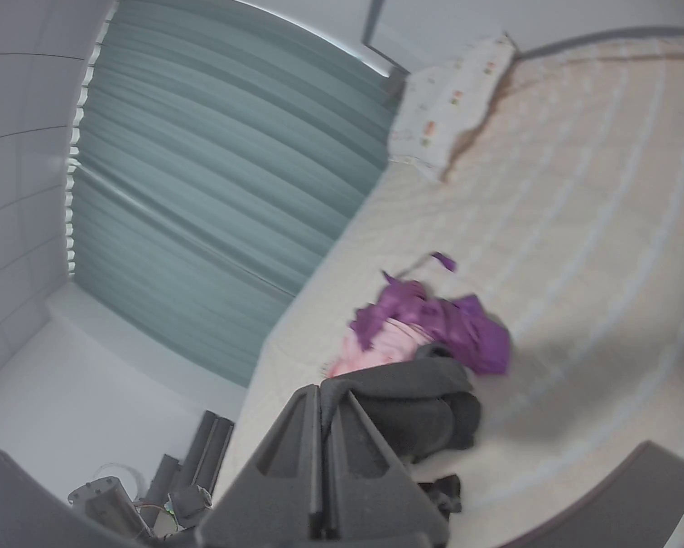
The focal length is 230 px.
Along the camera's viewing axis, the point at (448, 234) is 46.8 cm out.
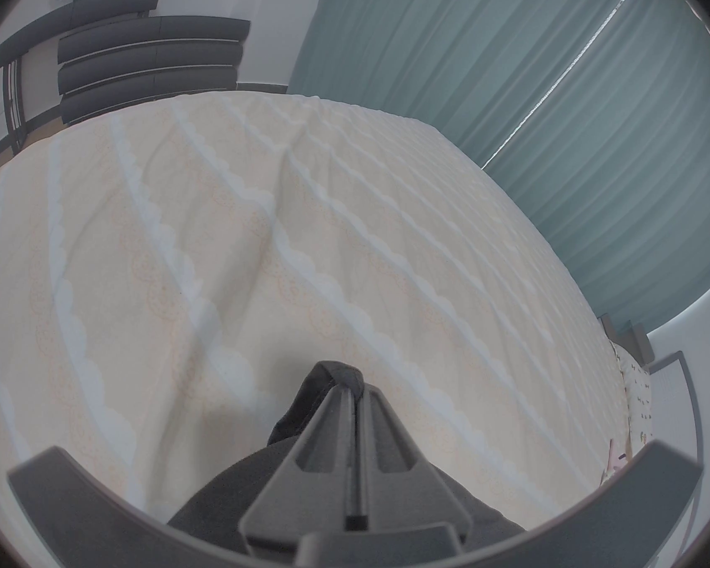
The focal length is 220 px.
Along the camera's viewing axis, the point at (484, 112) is 86.4 cm out.
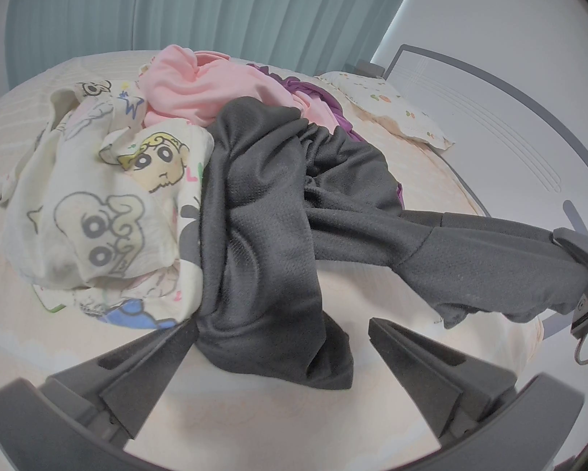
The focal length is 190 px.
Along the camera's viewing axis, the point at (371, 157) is 15.9 cm out.
